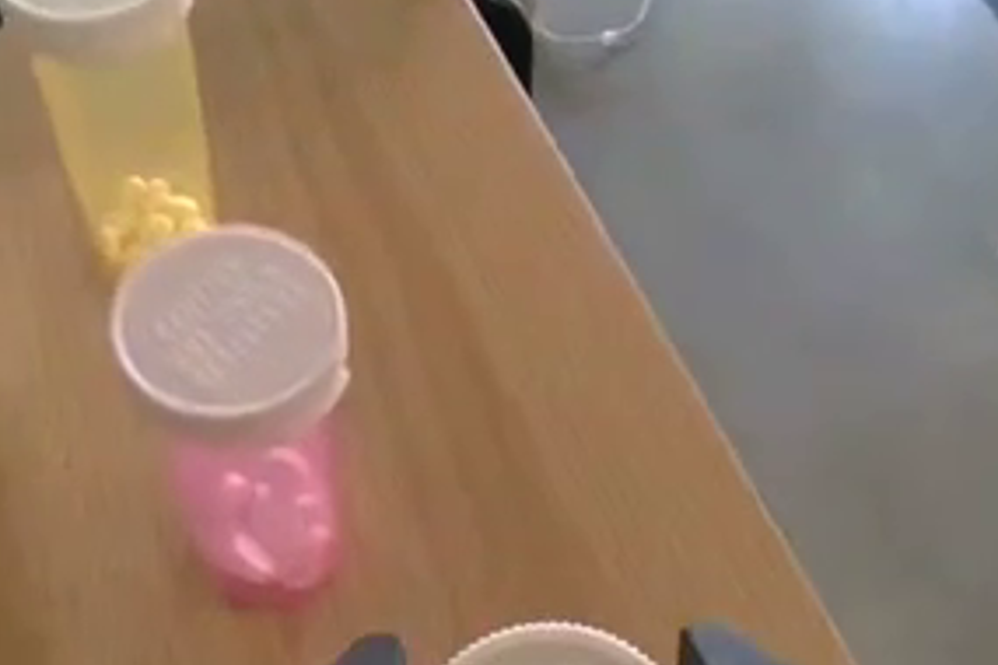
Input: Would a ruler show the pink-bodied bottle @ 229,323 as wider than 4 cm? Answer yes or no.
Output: no
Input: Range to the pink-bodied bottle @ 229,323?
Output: The depth is 0.126 m.
